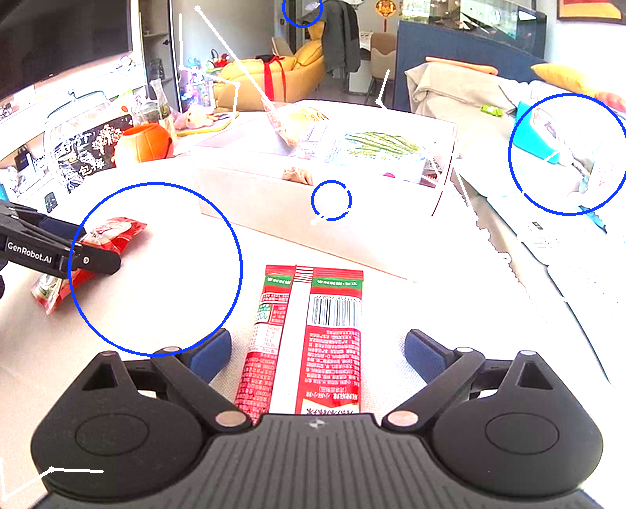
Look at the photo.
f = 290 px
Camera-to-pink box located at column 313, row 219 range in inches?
Somewhere near 7.6 inches.
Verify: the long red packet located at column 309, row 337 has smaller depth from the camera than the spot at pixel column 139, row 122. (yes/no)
yes
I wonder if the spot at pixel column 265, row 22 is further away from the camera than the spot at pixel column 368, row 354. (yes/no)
yes
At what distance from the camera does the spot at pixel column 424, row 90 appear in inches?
Close to 48.3 inches.
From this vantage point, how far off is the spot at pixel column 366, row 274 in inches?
7.5 inches.
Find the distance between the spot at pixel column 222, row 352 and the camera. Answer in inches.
Estimated at 5.0 inches.
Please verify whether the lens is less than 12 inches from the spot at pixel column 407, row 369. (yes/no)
yes
